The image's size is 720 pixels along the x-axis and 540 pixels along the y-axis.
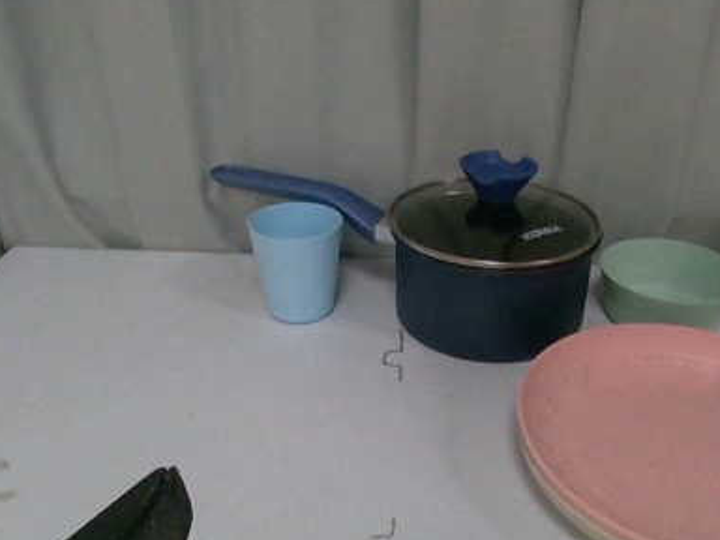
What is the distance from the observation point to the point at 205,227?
0.73 m

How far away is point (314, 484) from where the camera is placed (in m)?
0.46

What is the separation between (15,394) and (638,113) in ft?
1.75

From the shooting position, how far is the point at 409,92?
2.093ft

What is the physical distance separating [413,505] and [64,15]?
0.48 m

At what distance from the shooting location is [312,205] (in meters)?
0.64

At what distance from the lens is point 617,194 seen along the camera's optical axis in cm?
66.4

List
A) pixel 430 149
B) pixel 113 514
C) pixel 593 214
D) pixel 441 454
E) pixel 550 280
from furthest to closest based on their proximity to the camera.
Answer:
pixel 430 149
pixel 593 214
pixel 550 280
pixel 441 454
pixel 113 514

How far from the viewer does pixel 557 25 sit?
594 mm

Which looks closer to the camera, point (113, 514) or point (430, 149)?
point (113, 514)

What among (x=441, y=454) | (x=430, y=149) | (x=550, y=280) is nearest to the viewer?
(x=441, y=454)

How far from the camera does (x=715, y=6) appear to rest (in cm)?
57.3

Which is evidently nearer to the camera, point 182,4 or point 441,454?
point 441,454

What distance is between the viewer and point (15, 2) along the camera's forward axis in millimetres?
627

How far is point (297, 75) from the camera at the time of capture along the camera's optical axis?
633mm

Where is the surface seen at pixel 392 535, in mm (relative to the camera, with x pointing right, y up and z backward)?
(19, -152, -419)

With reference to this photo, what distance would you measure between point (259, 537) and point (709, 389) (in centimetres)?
33.2

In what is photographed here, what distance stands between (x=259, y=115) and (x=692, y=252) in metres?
0.40

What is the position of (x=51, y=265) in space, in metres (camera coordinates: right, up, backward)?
(-0.295, 0.004, -0.739)

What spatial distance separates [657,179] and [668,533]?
347 mm

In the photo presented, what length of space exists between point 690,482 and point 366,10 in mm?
422

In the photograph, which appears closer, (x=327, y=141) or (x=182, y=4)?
(x=182, y=4)

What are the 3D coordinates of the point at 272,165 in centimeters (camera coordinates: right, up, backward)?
(-7.6, 9.1, -67.7)
